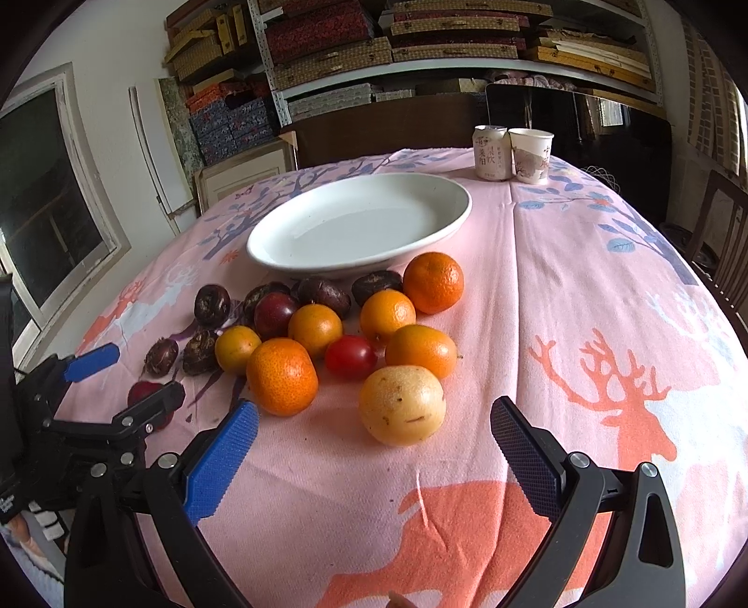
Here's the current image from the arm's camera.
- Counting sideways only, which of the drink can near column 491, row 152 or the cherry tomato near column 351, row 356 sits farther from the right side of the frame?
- The cherry tomato.
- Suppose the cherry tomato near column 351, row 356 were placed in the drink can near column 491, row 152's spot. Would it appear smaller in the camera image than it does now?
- Yes.
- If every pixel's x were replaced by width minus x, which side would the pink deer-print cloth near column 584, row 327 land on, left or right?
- Left.
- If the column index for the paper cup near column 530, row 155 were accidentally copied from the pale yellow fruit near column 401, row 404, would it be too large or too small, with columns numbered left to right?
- Too small.
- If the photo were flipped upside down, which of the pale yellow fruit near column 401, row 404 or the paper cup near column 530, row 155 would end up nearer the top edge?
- The pale yellow fruit.
